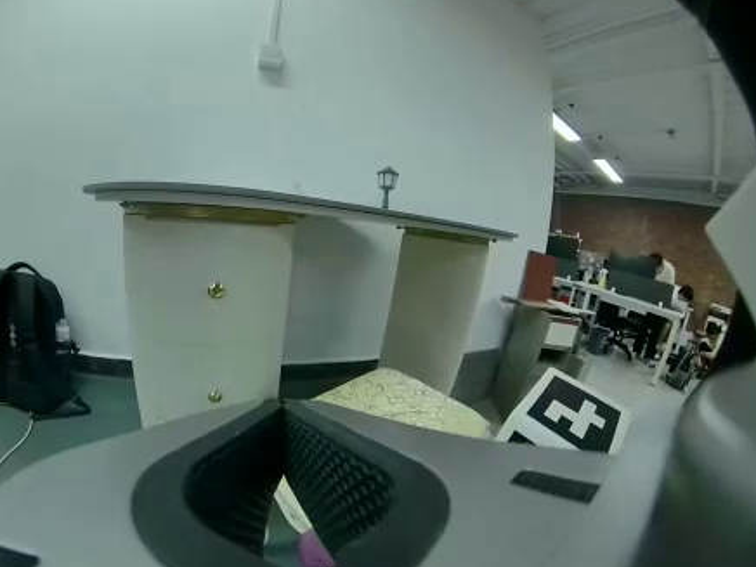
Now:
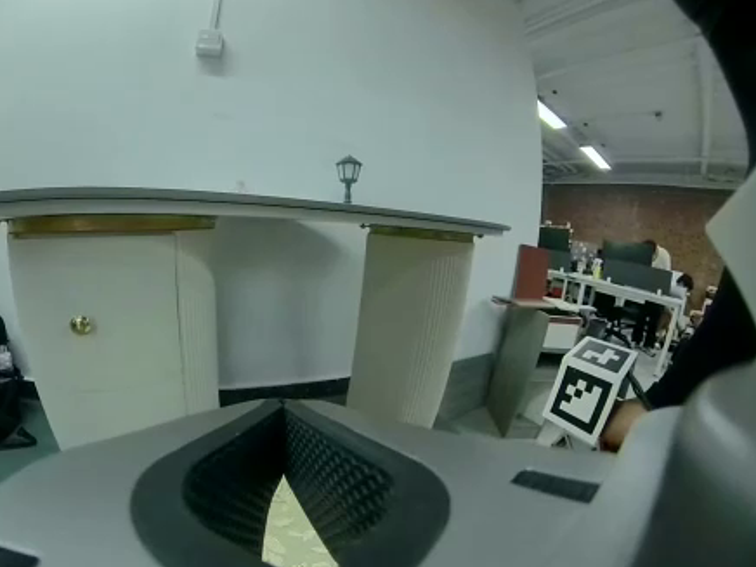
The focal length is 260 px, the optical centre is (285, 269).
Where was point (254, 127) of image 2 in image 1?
[306, 136]
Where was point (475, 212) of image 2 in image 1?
[490, 219]
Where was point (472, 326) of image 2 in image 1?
[482, 322]
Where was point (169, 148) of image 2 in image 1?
[232, 149]
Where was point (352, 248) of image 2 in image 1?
[387, 247]
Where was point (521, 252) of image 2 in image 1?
[529, 257]
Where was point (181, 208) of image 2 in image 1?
[303, 210]
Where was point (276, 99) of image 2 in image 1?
[326, 112]
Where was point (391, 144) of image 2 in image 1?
[420, 156]
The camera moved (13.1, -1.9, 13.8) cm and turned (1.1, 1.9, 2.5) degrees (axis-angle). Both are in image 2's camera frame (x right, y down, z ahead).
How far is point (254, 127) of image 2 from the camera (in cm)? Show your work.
In image 1: (306, 136)
Lens distortion: too large to triangulate
Depth ≈ 80.2 cm
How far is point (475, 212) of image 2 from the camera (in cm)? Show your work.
In image 1: (490, 219)
Lens distortion: too large to triangulate
Depth ≈ 108.3 cm
